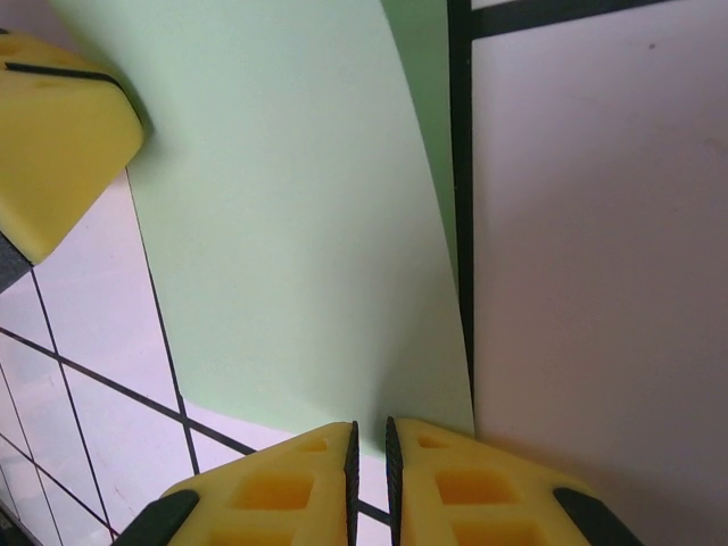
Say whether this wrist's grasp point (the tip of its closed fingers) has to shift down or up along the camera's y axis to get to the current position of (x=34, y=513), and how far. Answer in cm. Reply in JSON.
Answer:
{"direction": "down", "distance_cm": 14.4}

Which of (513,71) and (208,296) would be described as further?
(208,296)

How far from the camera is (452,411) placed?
8.6cm

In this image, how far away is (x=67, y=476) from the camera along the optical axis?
10.03 inches

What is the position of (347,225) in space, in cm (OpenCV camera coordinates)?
(-0.3, -1.0, 8.7)

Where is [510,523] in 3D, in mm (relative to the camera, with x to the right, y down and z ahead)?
(19, 32, 58)

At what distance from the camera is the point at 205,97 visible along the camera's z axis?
3.94 inches

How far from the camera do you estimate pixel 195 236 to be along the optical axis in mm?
117

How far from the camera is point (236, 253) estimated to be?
11.0 cm

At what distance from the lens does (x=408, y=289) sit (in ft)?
0.273

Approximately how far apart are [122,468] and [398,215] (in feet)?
0.629

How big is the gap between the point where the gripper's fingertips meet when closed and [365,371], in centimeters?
1.5

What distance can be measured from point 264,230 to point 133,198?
0.178 ft

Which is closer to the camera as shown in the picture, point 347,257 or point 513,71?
point 513,71

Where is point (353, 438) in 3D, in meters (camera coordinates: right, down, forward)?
(-0.002, 0.030, 0.084)

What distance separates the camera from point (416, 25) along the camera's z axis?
69mm

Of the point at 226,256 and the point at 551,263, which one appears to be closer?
the point at 551,263

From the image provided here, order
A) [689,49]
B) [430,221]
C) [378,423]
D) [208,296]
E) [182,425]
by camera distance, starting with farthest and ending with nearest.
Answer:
[182,425] → [208,296] → [378,423] → [430,221] → [689,49]

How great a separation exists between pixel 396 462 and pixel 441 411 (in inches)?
0.64

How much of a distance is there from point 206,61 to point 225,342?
0.230 feet

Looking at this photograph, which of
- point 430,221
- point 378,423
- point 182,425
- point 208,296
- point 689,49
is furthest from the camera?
point 182,425

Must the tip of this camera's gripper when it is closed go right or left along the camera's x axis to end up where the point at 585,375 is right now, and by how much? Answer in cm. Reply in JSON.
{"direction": "right", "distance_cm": 3.2}

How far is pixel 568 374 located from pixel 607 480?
0.019 metres

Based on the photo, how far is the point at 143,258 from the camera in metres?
0.136

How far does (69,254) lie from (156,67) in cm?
9.4

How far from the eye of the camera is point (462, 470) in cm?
7.1

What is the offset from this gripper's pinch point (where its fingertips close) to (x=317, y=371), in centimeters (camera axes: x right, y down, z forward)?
(-1.3, -1.3, 1.1)
